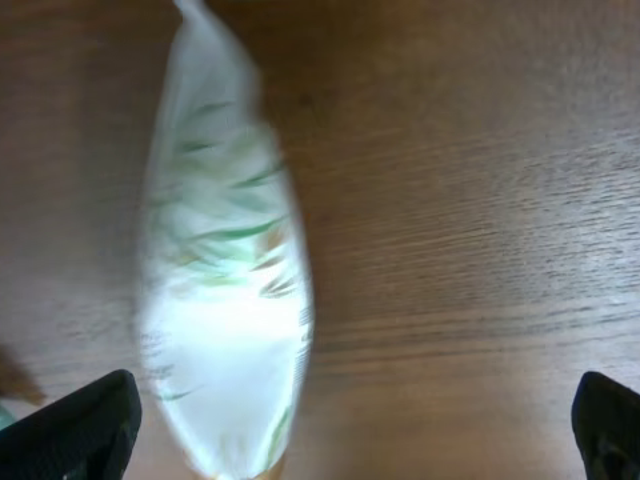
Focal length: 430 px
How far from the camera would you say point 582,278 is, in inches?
6 in.

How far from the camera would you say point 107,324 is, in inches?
8 in.

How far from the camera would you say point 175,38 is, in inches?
5 in.

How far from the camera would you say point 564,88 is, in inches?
5 in.

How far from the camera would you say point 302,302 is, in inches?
7 in.

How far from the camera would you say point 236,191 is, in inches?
6 in.

